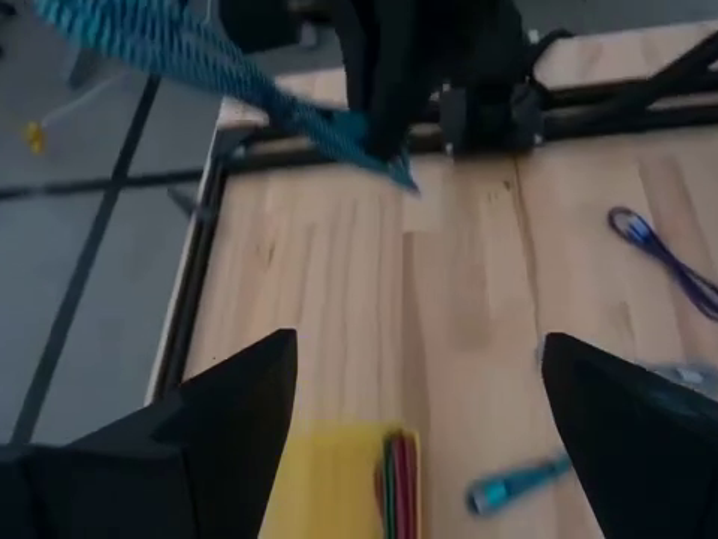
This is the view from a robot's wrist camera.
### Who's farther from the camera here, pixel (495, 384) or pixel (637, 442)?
Pixel (495, 384)

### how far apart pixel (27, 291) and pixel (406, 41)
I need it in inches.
About 82.8 inches

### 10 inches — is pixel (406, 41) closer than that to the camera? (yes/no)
Yes

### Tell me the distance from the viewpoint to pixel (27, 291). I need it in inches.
About 73.7 inches

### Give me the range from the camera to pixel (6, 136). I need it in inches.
About 93.5 inches

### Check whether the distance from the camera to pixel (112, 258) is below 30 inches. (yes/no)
No

